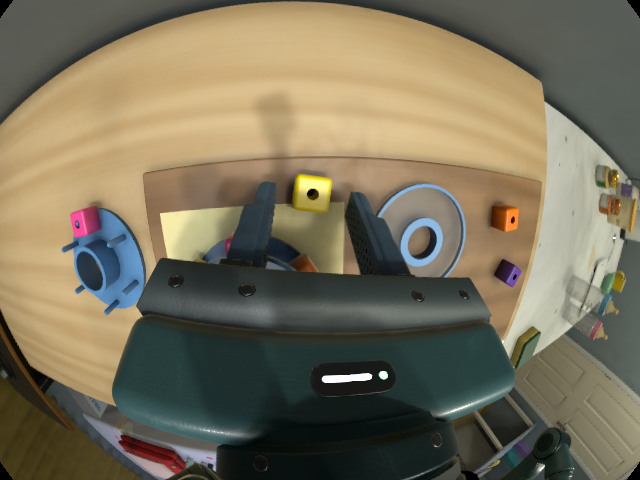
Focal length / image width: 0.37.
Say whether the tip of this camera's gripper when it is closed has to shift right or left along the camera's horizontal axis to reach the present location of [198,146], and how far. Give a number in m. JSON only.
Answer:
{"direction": "left", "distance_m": 0.090}

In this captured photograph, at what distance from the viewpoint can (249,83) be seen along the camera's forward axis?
0.487 ft

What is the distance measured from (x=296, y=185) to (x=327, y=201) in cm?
2.3

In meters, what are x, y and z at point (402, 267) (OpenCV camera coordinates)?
(0.035, 0.012, 0.096)

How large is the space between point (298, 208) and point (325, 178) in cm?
2.6

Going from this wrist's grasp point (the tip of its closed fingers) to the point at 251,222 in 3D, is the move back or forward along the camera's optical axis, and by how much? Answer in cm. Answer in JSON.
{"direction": "back", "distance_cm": 4.7}

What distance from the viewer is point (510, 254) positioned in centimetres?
22.2

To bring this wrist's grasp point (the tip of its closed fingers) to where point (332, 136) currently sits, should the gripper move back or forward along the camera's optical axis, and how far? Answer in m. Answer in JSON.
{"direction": "forward", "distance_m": 0.019}

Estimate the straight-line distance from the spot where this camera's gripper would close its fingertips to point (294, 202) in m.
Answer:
0.011

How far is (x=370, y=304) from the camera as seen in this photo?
0.062m

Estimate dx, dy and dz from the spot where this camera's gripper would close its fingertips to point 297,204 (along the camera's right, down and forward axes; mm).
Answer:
(-9, 3, 0)

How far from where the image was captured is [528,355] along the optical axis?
35.4 cm

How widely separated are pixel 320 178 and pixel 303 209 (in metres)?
0.023

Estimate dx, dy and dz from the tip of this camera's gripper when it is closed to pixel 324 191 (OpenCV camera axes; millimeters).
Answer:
(8, -5, -1)

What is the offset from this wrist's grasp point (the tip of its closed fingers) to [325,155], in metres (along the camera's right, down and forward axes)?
(0.009, -0.039, 0.023)

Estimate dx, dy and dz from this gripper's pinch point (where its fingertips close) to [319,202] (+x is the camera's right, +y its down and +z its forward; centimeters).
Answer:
(0.5, 0.2, 0.1)

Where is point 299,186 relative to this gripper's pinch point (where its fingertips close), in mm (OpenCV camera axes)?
(-8, -8, -4)

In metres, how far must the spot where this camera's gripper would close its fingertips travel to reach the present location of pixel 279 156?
0.049

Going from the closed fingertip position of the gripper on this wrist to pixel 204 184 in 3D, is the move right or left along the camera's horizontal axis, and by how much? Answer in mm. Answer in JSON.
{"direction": "left", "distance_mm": 82}

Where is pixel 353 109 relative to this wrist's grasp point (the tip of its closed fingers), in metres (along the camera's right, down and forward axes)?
(0.032, -0.077, 0.015)
